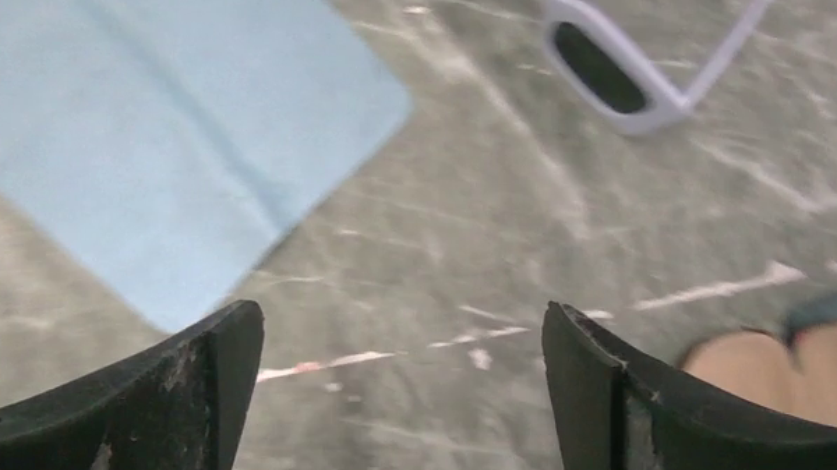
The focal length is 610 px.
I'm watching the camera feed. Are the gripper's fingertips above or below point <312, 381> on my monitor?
above

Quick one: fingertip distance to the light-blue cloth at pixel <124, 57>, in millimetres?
147 mm

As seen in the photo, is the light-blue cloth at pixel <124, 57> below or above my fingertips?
above

